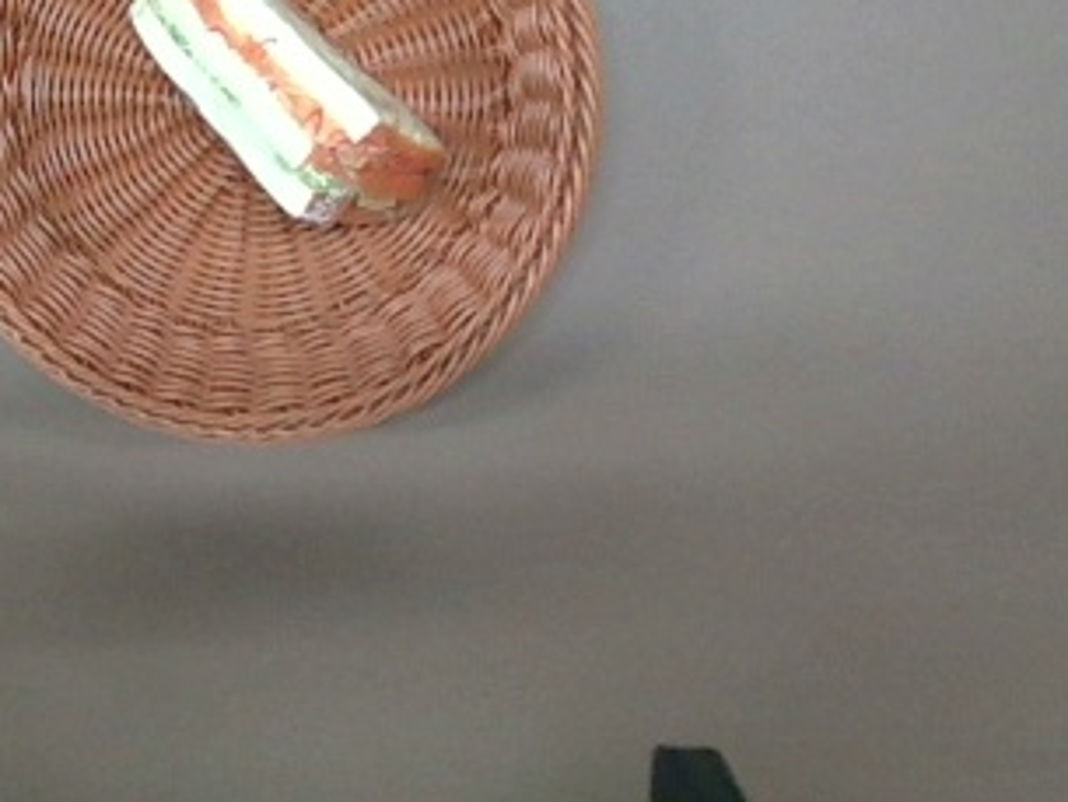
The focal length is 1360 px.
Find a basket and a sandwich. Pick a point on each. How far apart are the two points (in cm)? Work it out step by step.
Basket: pixel (43, 250), depth ~ 61.9 cm
Sandwich: pixel (278, 82), depth ~ 52.0 cm
Offset in the image plane ~ 12.7 cm
Depth offset = 61.9 - 52.0 = 9.9 cm
Straight-line distance = sqrt(offset in the image plane**2 + depth offset**2) = sqrt(12.7**2 + 9.9**2) = 16.1 cm
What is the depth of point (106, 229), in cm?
62.5
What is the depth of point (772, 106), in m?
0.611
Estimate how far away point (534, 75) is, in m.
0.583
